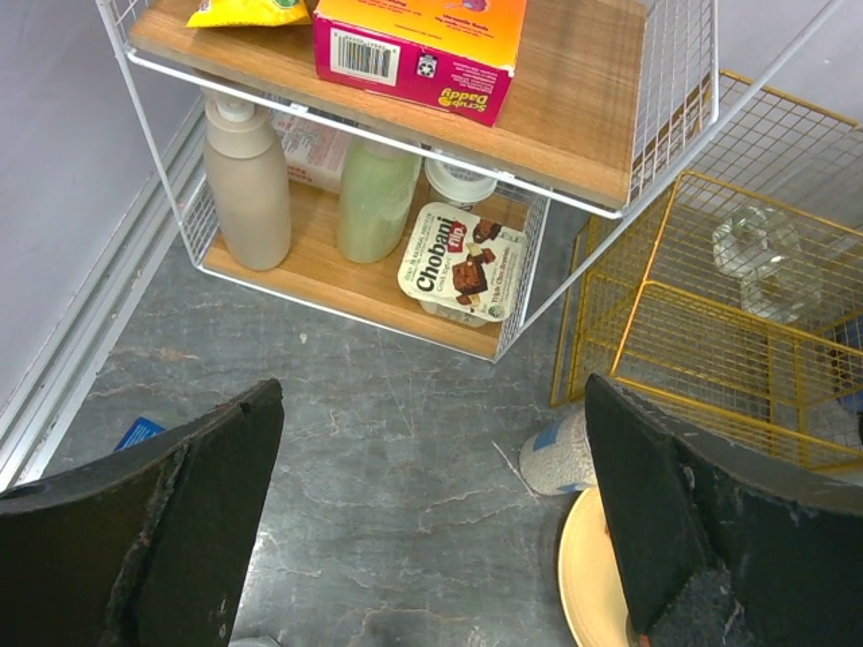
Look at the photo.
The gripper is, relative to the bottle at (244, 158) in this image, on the right.
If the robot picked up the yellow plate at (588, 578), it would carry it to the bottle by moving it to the left in the frame.
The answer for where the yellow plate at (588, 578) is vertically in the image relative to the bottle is down.
